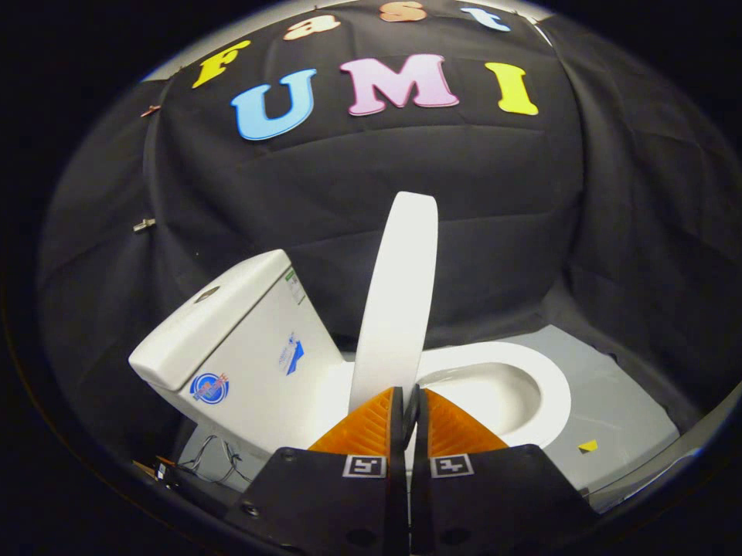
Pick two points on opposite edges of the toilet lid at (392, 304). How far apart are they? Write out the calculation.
True size ≈ 3.6 cm
Edge pixels: (366, 299), (429, 311)
Apparent size = √((429 - 366)² + (311 - 299)²) = 64 px
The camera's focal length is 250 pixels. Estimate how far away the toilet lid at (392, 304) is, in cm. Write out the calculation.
Depth = focal length · true size / apparent size = 250 · 3.6 / 64 = 14.1 cm
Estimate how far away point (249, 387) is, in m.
0.25
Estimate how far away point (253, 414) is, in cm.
23.6
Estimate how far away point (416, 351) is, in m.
0.14
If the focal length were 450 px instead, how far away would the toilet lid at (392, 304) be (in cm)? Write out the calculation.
Depth = focal length · true size / apparent size = 450 · 3.6 / 64 = 25.3 cm
